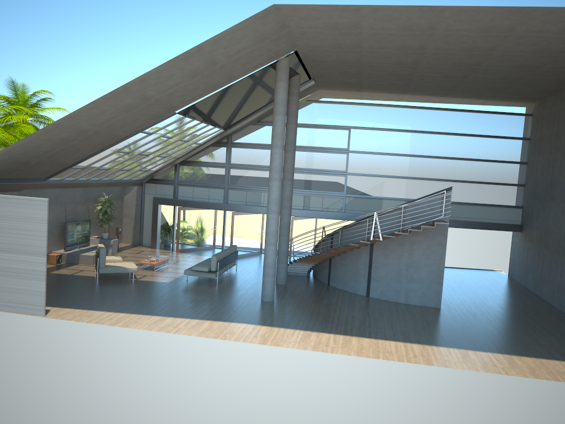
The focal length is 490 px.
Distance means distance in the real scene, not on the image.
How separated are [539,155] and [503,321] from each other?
787 centimetres

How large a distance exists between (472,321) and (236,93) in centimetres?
946

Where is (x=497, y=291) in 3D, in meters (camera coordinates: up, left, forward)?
(-2.85, -7.74, 17.58)

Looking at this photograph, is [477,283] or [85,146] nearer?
[85,146]

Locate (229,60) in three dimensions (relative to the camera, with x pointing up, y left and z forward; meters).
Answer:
(3.73, 1.30, 12.04)

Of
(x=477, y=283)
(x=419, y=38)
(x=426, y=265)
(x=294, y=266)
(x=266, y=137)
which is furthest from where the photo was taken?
(x=266, y=137)

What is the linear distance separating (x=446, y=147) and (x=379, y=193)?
3.25m

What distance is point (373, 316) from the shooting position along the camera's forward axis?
13253 mm

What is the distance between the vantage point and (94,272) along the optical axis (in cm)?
1630

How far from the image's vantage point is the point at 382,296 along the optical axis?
1516 centimetres

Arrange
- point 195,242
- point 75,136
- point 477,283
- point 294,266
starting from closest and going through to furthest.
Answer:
1. point 75,136
2. point 294,266
3. point 477,283
4. point 195,242

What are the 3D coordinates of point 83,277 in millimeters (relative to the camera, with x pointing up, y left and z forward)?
(-2081, 6277, 15441)

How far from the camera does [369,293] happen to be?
15.4 meters

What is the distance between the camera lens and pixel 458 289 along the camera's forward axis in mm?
17425

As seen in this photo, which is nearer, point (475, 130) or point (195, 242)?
point (475, 130)

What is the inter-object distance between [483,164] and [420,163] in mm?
2545

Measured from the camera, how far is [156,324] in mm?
11402

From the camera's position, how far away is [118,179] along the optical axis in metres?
19.3

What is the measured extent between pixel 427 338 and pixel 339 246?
157 inches

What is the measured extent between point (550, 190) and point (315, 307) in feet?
31.4

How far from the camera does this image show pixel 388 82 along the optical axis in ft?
56.4

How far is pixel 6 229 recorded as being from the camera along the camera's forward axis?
37.5 feet
